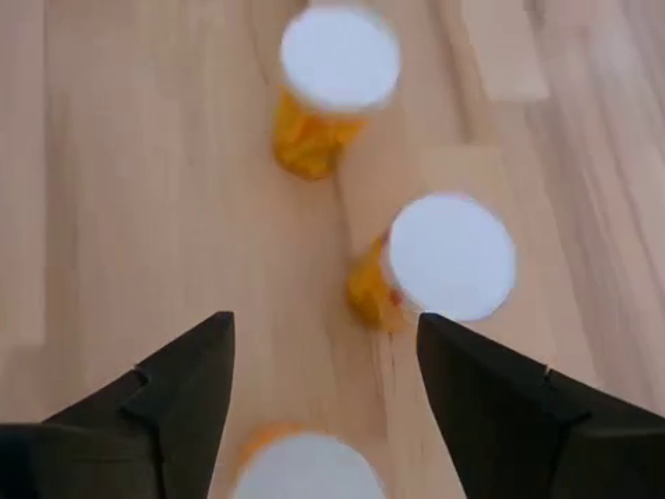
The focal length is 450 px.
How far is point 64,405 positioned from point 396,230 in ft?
0.491

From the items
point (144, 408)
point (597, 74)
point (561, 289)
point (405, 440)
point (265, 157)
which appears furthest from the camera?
point (597, 74)

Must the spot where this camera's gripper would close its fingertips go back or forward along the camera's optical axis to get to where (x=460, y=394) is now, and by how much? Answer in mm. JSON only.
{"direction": "back", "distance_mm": 22}

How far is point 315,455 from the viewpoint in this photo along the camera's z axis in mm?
129

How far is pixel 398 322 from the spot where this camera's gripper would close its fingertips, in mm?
74

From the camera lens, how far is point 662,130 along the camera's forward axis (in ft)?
0.947

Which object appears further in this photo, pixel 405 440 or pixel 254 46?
pixel 254 46

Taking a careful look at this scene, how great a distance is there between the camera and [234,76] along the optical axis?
23.2cm

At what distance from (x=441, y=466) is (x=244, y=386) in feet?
0.312

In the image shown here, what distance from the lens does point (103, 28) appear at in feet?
0.726

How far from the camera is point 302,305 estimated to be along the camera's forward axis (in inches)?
8.20

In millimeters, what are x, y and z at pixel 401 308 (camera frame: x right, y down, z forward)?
(23, 20, 156)

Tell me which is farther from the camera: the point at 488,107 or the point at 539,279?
the point at 488,107

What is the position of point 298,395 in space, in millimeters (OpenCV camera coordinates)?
(-15, 65, 197)

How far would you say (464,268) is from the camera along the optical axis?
0.507ft

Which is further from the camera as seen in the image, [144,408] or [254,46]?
[254,46]

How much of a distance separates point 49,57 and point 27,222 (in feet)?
0.285

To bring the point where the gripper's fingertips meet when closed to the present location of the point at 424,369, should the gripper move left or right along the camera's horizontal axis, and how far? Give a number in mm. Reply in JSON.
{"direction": "right", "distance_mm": 21}

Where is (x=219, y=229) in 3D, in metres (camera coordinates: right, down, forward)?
(-0.054, -0.009, 0.208)

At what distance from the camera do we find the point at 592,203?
26.2 centimetres

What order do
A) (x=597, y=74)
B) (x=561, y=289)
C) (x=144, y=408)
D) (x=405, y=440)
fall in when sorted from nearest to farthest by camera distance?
(x=144, y=408), (x=405, y=440), (x=561, y=289), (x=597, y=74)

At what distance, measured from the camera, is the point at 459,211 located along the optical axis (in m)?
0.162

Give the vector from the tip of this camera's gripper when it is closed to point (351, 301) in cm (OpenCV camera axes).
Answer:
(0.8, 0.5, 10.2)

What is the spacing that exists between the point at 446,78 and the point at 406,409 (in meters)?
0.182

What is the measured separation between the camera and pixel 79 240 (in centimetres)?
19.1

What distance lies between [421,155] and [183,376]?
202 millimetres

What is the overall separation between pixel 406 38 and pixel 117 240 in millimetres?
196
